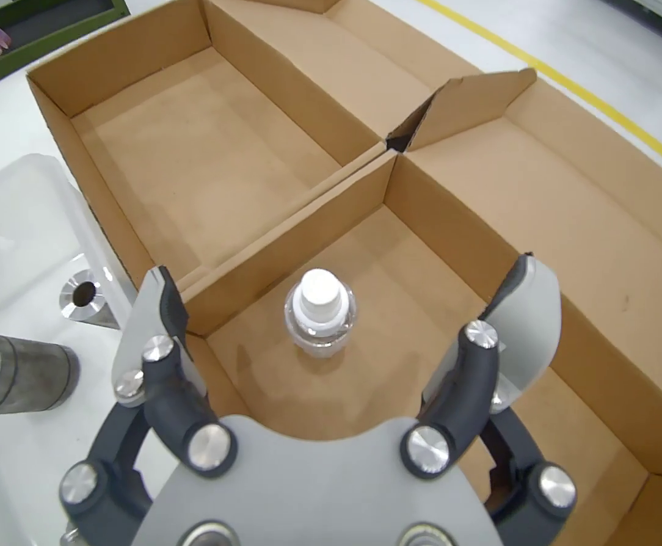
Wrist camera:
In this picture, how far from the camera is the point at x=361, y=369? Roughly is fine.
23 cm
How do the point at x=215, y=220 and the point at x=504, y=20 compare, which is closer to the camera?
the point at x=215, y=220
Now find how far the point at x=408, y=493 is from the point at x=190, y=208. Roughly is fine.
29 cm
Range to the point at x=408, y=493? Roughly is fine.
5 cm
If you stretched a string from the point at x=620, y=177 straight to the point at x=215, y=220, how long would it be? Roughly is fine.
42 cm
